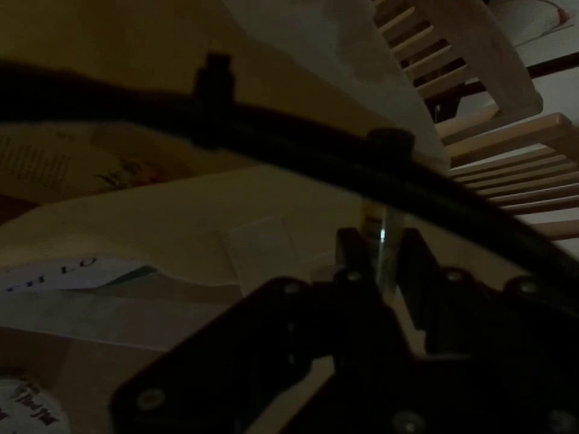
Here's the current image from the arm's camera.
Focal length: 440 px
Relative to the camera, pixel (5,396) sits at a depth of 338mm.
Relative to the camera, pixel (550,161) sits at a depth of 908mm.
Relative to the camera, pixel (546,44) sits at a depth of 1614mm.
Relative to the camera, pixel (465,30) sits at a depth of 636mm.
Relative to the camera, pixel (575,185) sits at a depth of 974mm.
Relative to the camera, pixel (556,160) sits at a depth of 900mm.
